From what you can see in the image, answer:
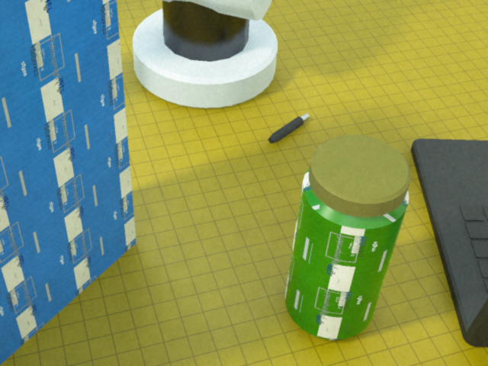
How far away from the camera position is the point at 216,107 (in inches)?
26.14

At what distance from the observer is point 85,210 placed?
0.464m

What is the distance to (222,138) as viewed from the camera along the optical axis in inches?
24.99

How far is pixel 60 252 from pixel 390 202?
214 millimetres

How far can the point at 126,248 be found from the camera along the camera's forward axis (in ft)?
1.750

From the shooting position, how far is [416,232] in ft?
1.858

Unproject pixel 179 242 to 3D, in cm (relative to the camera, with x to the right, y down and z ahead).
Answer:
(-5.0, 4.6, 54.5)

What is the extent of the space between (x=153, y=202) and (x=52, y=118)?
0.189 m

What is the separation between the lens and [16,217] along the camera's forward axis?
408mm

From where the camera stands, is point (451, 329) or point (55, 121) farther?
point (451, 329)

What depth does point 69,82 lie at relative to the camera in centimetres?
39.4

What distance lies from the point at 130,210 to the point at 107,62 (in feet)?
0.438

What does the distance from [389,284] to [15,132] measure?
29.4cm

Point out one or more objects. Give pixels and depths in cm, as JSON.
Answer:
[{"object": "jar", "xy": [345, 234], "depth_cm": 40.8}]

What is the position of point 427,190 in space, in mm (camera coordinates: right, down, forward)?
(152, 6, 586)

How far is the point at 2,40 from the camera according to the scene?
33.9 cm

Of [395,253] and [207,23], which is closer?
[395,253]

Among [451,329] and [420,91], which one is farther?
[420,91]
